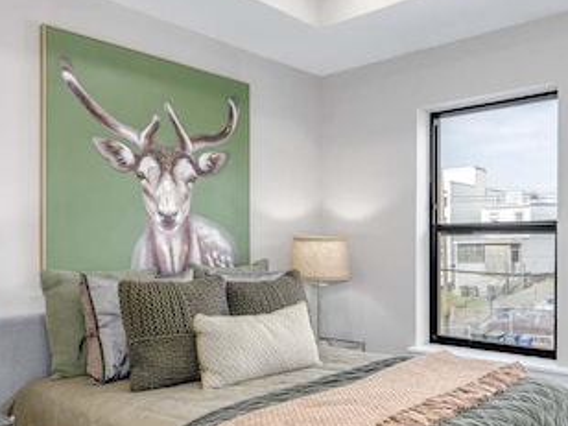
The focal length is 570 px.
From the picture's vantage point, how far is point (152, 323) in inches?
94.1

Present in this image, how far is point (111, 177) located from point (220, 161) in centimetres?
65

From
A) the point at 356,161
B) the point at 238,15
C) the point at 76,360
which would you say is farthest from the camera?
the point at 356,161

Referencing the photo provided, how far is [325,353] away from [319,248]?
866mm

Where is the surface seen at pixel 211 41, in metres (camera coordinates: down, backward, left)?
(-0.97, -3.50, 0.38)

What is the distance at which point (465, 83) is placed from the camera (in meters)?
3.26

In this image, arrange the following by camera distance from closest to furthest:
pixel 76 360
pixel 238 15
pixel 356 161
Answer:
pixel 76 360, pixel 238 15, pixel 356 161

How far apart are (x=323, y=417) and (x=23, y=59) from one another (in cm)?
210

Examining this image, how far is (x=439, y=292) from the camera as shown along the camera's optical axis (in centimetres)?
350

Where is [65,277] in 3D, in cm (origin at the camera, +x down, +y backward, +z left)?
(29, -271, 92)

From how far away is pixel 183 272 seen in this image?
10.7ft

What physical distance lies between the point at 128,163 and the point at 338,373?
5.02 ft

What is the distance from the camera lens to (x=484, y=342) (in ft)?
10.6

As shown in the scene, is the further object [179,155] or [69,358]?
[179,155]

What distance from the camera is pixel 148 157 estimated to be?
3179 mm

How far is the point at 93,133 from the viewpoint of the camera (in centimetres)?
300

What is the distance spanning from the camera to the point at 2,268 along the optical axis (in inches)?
107

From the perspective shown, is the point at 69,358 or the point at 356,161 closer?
the point at 69,358

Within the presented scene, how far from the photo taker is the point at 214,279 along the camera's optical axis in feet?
8.77

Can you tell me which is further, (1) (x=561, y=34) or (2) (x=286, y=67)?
(2) (x=286, y=67)

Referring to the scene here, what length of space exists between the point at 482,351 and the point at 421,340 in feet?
1.29

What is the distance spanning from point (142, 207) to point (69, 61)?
0.74 m

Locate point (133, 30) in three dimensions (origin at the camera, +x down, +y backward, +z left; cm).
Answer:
(-91, -317, 72)
